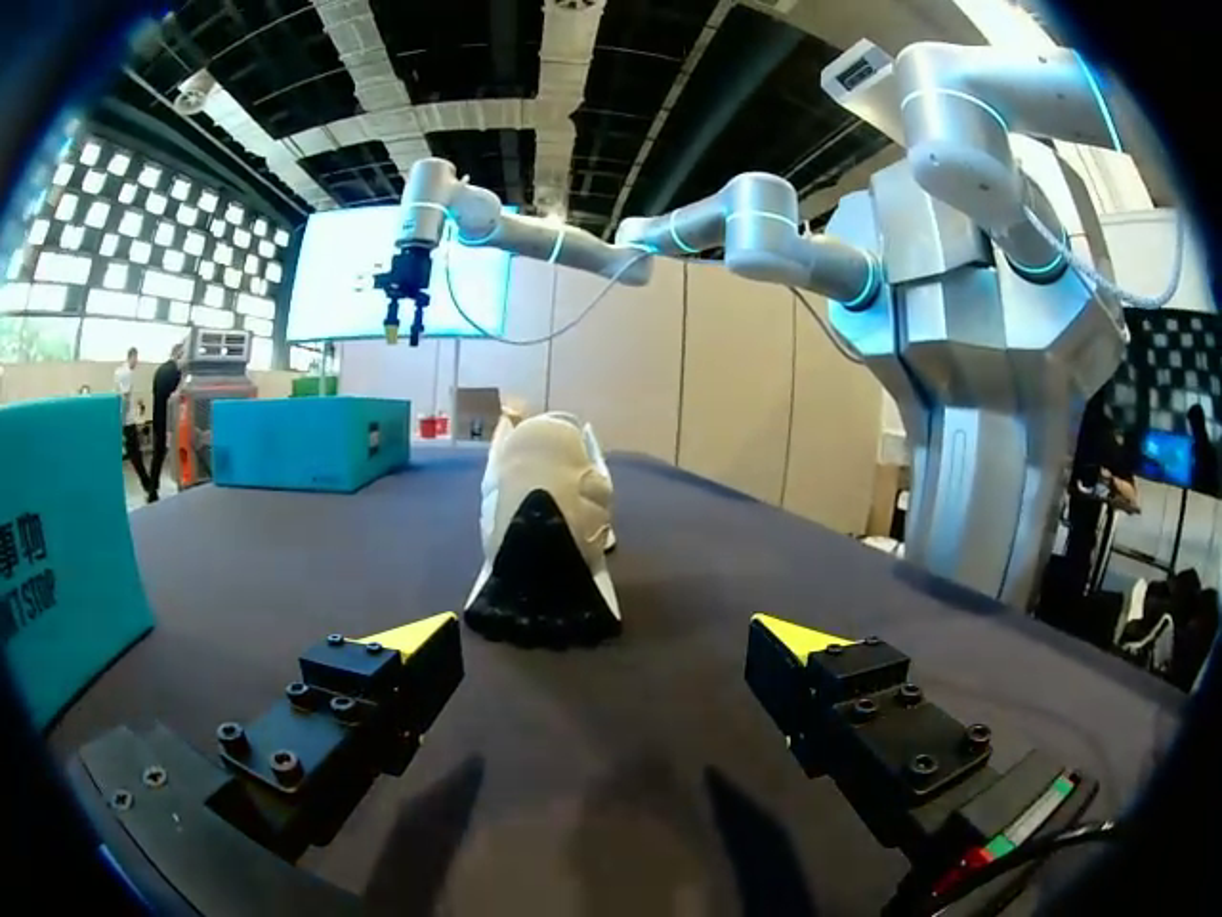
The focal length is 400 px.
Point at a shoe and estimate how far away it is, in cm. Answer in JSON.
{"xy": [545, 591], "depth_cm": 21.0}
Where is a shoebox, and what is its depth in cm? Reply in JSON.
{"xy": [333, 444], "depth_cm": 48.5}
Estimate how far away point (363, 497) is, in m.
0.48
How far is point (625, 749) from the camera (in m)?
0.13
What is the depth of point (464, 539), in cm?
37.3
